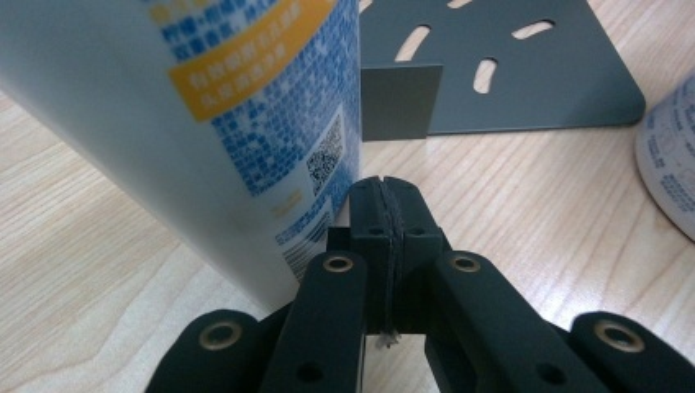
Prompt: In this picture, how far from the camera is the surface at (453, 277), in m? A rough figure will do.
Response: 0.07 m

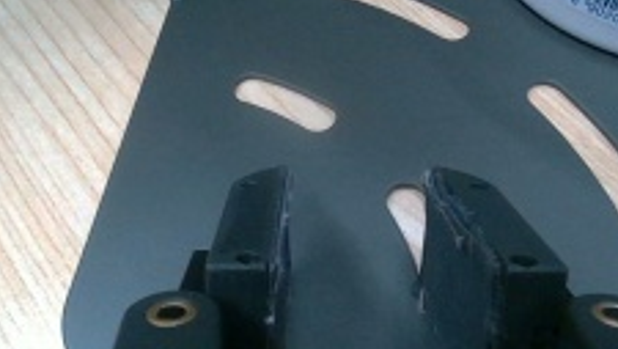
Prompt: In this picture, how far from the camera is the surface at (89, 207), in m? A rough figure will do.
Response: 0.13 m

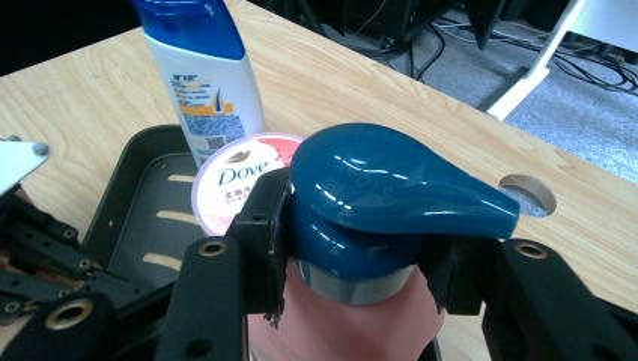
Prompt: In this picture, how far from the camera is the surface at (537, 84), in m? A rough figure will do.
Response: 1.44 m

